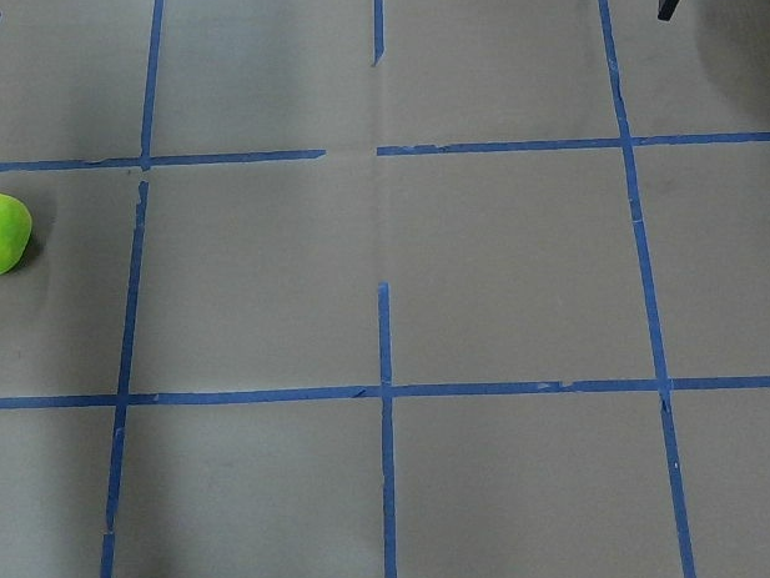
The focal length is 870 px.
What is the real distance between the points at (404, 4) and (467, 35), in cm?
7.7
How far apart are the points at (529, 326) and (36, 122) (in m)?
0.547
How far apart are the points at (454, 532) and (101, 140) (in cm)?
51.3
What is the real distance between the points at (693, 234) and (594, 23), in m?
0.251
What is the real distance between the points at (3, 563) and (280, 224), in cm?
37.8
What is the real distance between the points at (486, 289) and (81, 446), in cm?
39.3
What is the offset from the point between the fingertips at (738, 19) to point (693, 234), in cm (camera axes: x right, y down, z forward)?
7.8, 15.8, 28.1
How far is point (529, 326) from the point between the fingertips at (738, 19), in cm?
35.7
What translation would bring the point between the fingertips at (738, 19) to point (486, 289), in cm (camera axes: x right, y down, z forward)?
-12.1, 20.9, 27.0
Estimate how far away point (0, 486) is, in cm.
77.0
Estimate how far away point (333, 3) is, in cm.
96.0
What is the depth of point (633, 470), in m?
0.747
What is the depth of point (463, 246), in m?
0.836
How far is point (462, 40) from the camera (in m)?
0.936
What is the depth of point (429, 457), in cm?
76.0
